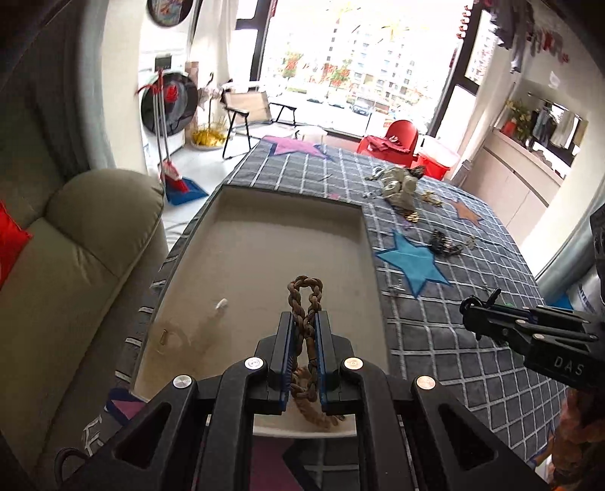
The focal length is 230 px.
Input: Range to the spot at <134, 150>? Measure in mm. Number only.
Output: 787
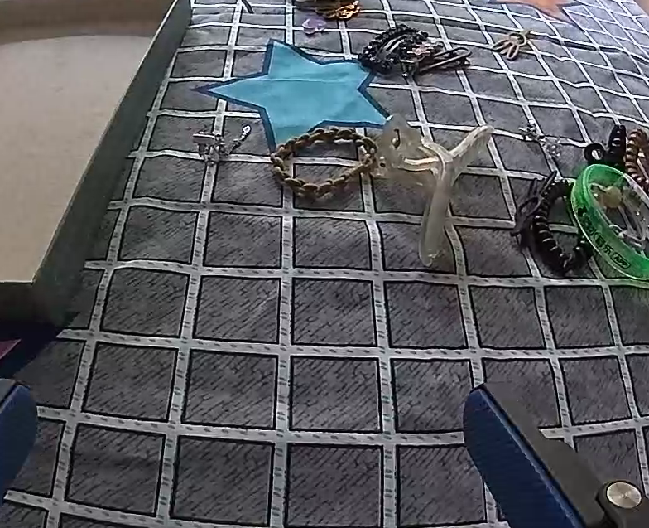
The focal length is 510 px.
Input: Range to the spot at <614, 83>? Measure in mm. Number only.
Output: 388
